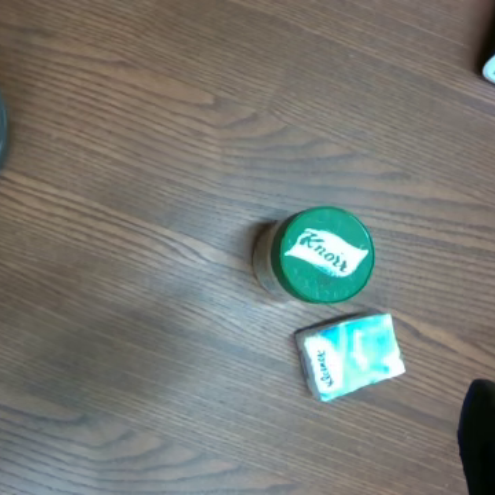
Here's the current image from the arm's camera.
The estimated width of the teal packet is 5 centimeters.
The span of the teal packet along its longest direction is 8 centimeters.
